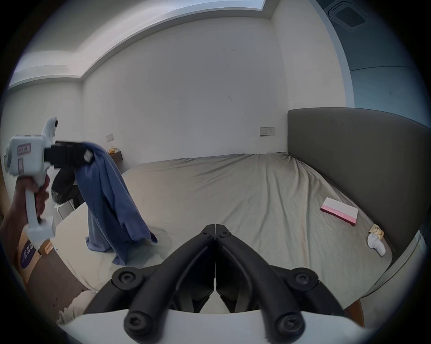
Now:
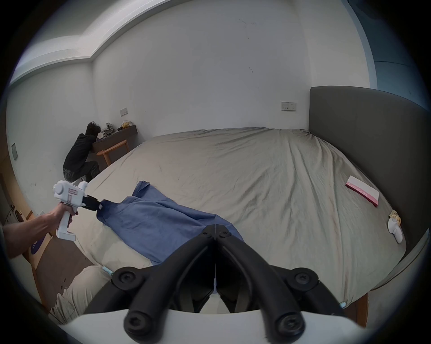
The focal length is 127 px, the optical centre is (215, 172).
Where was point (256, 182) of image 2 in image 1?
[230, 216]
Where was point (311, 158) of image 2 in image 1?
[286, 185]
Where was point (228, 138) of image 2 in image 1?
[208, 168]
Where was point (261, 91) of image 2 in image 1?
[239, 119]
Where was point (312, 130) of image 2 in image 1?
[291, 152]
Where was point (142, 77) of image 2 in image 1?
[128, 104]
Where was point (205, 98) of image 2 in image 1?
[187, 128]
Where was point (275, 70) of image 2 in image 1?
[253, 97]
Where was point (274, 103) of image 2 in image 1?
[253, 129]
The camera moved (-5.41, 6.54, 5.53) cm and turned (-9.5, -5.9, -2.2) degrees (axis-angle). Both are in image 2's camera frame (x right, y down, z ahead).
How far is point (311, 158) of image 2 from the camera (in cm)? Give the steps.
In image 1: (286, 185)
Lens distortion: too large to triangulate
Depth ≈ 61.9 cm
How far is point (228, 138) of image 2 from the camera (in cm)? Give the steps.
In image 1: (208, 168)
Lens distortion: small
With the camera's turn undone = (208, 168) rotated by (9.5, 5.9, 2.2) degrees = (222, 147)
Parallax in y = 147 - 138 = 9 px, too small to triangulate
Depth ≈ 106.3 cm
